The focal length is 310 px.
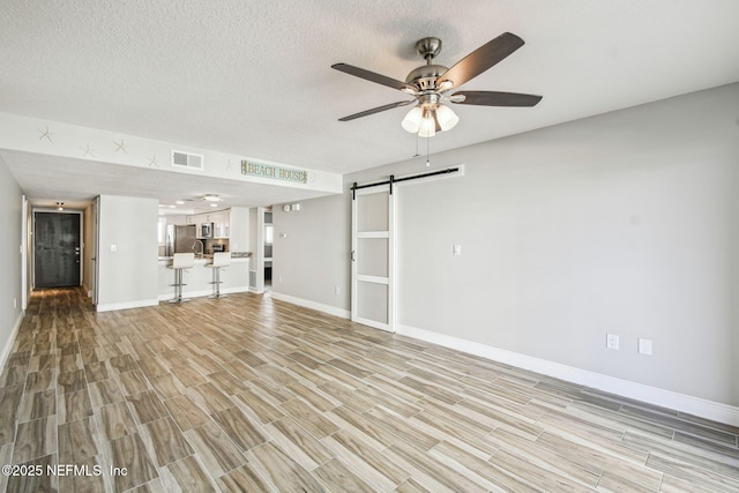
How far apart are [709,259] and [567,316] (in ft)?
3.75

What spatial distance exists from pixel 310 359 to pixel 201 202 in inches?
210

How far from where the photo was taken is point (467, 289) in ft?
12.9

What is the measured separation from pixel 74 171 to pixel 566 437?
5.65 meters

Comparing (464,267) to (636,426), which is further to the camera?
(464,267)

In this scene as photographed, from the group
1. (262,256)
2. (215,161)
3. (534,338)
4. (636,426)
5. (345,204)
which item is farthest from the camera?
(262,256)

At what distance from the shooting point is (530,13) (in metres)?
1.66

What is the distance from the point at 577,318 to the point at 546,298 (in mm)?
321

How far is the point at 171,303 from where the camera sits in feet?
22.3

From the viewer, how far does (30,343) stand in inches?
161

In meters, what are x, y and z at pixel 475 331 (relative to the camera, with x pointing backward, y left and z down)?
(-3.85, -1.30, 1.05)

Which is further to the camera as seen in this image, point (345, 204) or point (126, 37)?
point (345, 204)

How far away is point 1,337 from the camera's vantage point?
11.1ft

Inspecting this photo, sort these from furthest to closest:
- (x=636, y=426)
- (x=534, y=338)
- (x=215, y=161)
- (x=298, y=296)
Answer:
(x=298, y=296) > (x=215, y=161) > (x=534, y=338) > (x=636, y=426)

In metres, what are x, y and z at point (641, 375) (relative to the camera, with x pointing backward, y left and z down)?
(-2.76, -2.39, 1.13)

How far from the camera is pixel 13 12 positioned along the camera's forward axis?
1.59 meters

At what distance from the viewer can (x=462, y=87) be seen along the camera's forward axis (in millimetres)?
2512

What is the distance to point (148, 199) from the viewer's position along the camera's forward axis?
253 inches

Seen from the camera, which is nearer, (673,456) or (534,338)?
(673,456)

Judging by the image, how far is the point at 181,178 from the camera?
4.20 m

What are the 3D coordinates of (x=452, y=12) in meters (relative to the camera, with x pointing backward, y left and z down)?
(-1.63, -0.43, -1.22)

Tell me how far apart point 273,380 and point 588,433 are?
2.68 meters

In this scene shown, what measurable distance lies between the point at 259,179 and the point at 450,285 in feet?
10.1
